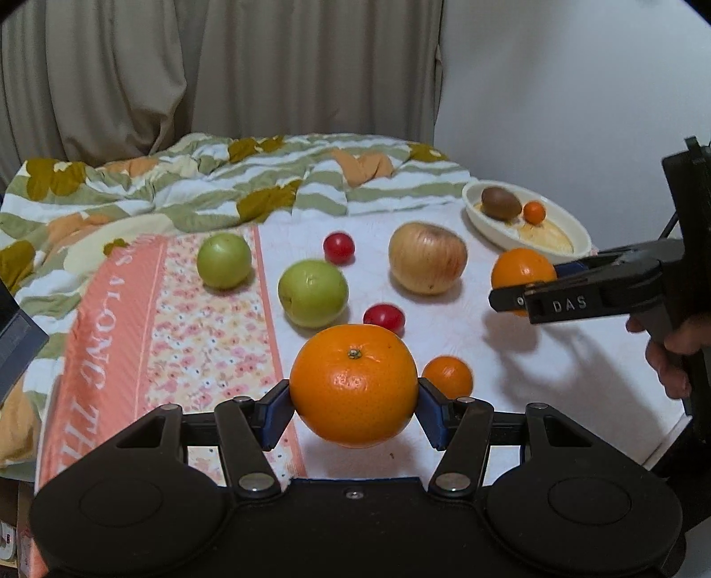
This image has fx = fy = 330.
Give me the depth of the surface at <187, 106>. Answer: 108 cm
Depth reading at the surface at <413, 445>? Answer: 20 cm
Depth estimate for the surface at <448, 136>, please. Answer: 134 cm
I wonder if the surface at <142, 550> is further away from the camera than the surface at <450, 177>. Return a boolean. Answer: false
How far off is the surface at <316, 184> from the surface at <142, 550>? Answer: 82 cm
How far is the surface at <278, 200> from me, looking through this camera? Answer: 76 cm
